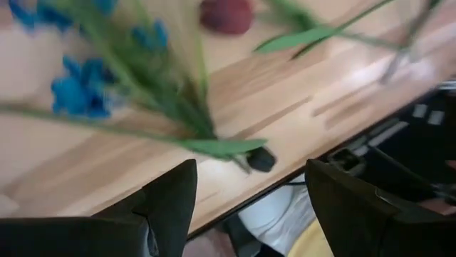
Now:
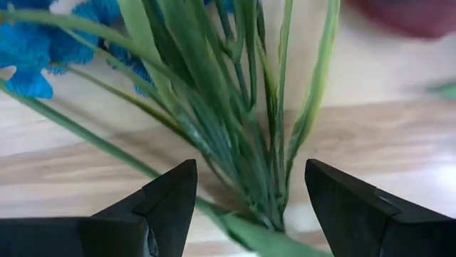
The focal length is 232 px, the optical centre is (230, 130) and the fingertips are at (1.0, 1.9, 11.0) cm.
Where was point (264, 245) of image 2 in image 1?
[211, 148]
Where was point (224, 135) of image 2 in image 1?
[169, 103]
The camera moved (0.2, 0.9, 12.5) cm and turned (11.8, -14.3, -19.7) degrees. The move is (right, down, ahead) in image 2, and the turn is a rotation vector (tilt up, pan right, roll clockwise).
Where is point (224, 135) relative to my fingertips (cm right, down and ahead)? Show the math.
Same point in image 1: (169, 103)
Lens distortion: small
With the camera's turn undone = (169, 103) rotated by (-11.8, 14.3, 19.7) degrees = (232, 142)
Disparity in x = 232 - 224 = 8 px, too small to triangulate
Estimated depth ≈ 12.5 cm
Right of the camera = (x - centre x) * depth / focal length = (224 - 230) * 12.5 / 232 = -0.3 cm
Down from the camera = (y - centre y) * depth / focal length = (135 - 130) * 12.5 / 232 = 0.3 cm
From the fingertips = (right, down, depth) - fingertips = (-0.3, 0.3, 12.5) - (1.0, 1.9, 11.0) = (-1.3, -1.6, 1.5) cm
Would the fingertips close on that exact spot? no
